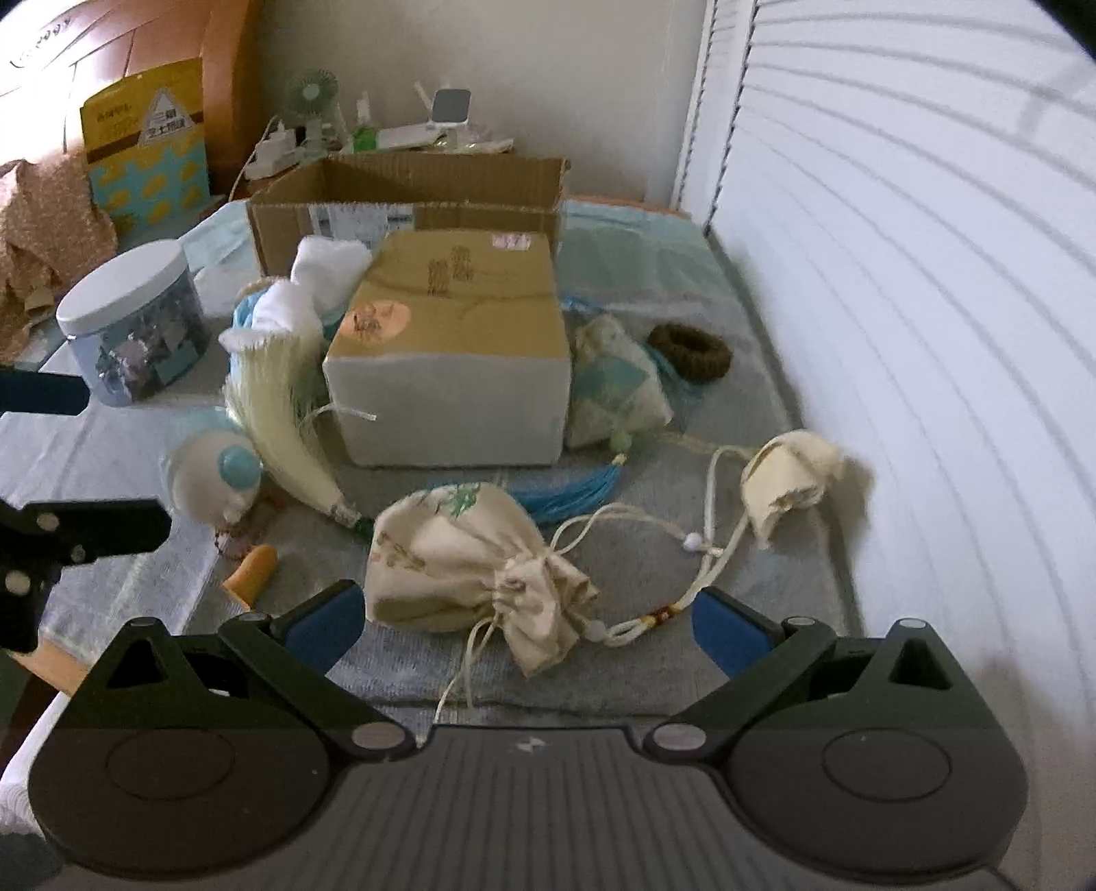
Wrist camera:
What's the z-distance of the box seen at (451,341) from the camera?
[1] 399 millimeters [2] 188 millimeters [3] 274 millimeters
[2] 188 millimeters
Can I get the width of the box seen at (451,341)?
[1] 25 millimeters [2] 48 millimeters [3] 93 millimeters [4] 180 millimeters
[3] 93 millimeters
